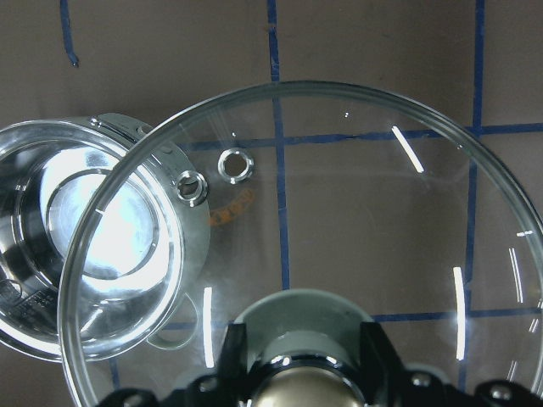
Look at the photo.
How far away does pixel (93, 292) sit from the point where this was shot in mm? Reply in plain English.
Maybe 449 mm.
Which is farther away in this picture, pixel (143, 384) or pixel (352, 76)? Reply in plain English.
It's pixel (352, 76).
Looking at this photo, what's the depth of pixel (265, 21) in mm? Reply in plain English.
It's about 454 mm away.
Please give distance of pixel (143, 384) from pixel (93, 292). [mm] Reply in plain English.
Roughly 131 mm in a straight line.
